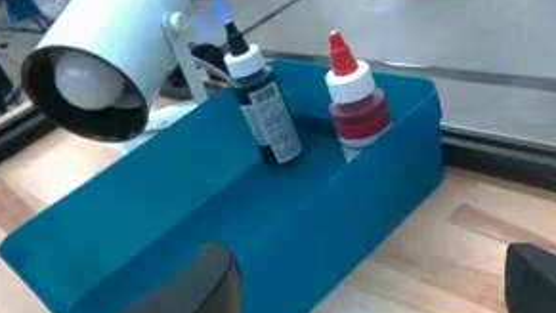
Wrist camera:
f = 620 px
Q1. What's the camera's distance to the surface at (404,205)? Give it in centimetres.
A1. 38.7 centimetres

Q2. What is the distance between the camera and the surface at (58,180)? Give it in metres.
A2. 0.642 metres

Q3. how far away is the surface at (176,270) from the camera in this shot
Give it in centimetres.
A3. 43.6 centimetres

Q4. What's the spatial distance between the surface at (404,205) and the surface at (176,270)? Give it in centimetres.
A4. 16.5 centimetres

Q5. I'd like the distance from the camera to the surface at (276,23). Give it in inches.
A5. 139.7 inches

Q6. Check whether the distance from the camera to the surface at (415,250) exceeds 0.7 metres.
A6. no

